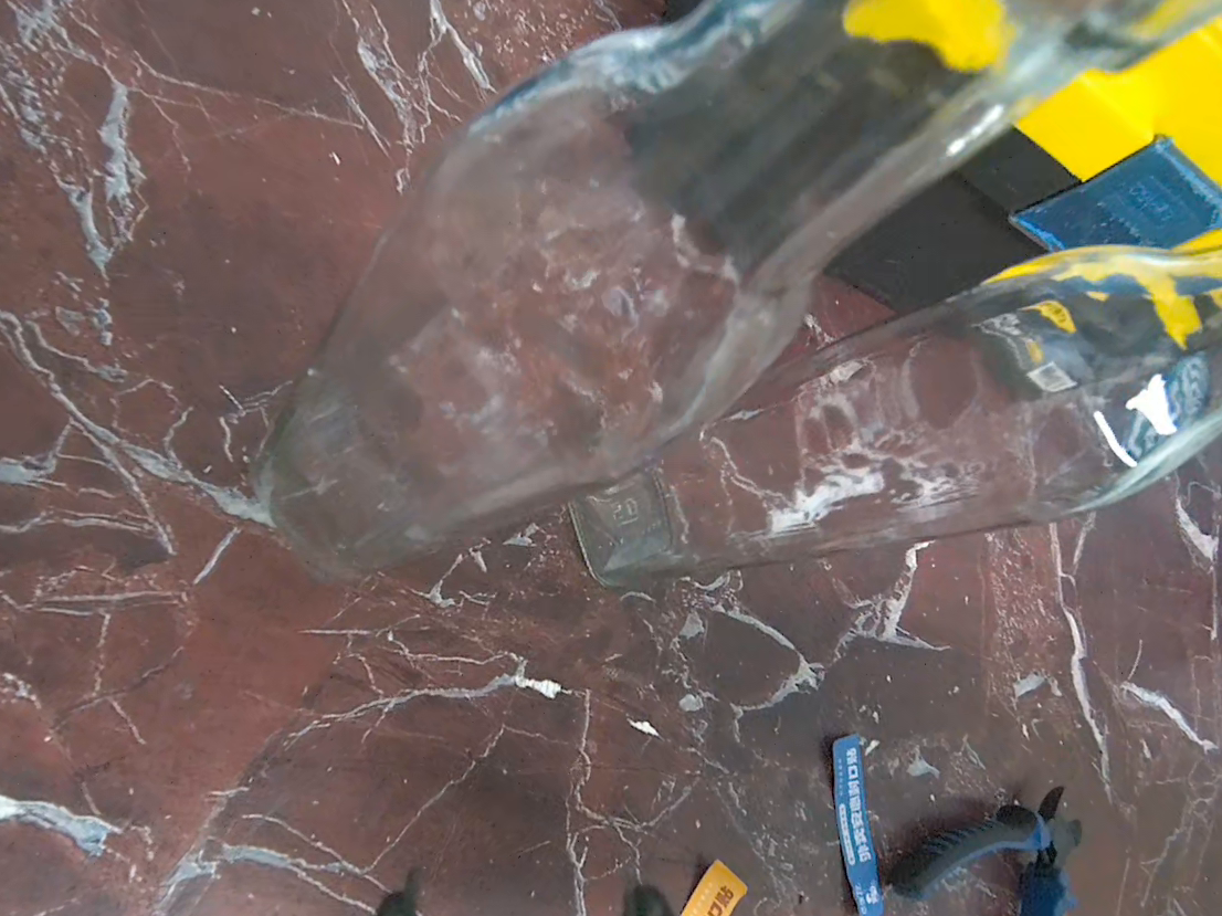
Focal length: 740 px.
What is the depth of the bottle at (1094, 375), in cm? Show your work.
Physical size ≈ 5.0 cm
Endpoints: (1056, 254), (1131, 492)
Size in pixels = √((1131 − 1056)² + (492 − 254)²) = 250 px
Depth = focal length × physical size ÷ size in pixels = 740 × 5.0 ÷ 250 = 14.8 cm
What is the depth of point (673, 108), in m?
0.082
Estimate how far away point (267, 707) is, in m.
0.251
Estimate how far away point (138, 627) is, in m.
0.237
